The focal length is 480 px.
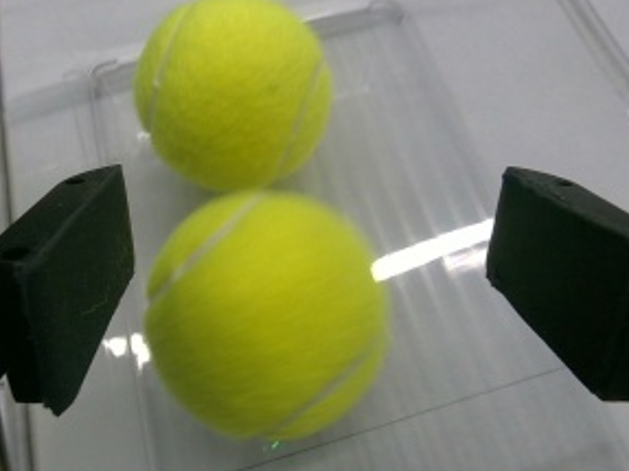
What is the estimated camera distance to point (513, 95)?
0.213m

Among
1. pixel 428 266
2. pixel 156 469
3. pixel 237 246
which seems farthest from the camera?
pixel 428 266

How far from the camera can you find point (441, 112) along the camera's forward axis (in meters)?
0.208

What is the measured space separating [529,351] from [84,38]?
235 mm

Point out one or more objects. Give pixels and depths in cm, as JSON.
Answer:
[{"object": "tray floor", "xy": [474, 336], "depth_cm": 17.2}]

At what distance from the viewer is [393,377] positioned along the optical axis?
0.165 meters

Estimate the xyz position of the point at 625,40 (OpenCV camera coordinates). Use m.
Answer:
(0.143, -0.090, 0.228)

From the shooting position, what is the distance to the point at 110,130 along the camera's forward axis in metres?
0.204

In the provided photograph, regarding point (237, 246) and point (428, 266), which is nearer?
point (237, 246)

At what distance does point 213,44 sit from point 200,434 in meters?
0.123

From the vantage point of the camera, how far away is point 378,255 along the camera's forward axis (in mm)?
182

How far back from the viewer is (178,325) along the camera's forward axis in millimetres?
117

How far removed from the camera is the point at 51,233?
7.4 centimetres

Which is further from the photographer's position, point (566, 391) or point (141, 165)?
point (141, 165)

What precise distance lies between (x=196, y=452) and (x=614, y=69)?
0.236 meters

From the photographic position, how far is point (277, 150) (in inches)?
5.99

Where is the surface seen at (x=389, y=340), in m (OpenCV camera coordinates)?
(0.026, 0.037, 0.170)
